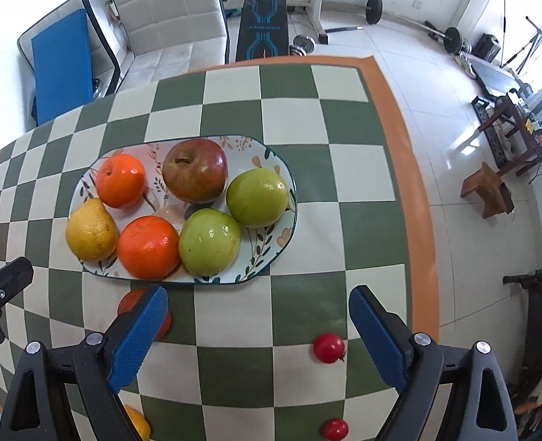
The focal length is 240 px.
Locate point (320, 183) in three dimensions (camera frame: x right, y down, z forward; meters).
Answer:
(0.055, -0.041, 0.268)

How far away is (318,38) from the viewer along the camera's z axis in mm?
1288

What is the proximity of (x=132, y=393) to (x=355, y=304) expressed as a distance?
28.0 centimetres

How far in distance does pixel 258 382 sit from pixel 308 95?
353mm

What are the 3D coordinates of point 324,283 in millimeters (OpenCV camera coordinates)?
(55, 64, 241)

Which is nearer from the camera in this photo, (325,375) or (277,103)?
(325,375)

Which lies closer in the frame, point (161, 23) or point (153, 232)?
point (153, 232)

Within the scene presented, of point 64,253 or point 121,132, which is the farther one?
point 121,132

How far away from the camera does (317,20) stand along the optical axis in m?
1.309

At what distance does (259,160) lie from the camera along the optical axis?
25.3 centimetres

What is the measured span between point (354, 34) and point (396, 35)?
0.459 m

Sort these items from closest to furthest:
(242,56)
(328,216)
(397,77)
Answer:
(328,216) < (242,56) < (397,77)

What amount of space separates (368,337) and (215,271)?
0.473 feet

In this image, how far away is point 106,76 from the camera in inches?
27.75

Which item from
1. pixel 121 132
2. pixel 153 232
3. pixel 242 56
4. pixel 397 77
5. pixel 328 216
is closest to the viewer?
pixel 153 232

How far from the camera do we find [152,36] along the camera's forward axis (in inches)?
26.16

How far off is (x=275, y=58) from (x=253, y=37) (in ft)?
3.547

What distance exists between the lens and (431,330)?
0.224 m

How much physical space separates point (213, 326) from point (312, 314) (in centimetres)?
10.2

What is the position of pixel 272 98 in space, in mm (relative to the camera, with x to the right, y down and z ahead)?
(4, -162, 297)

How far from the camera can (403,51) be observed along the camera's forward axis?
4.372 ft

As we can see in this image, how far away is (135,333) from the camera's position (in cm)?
7.4

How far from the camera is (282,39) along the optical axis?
1.083 metres
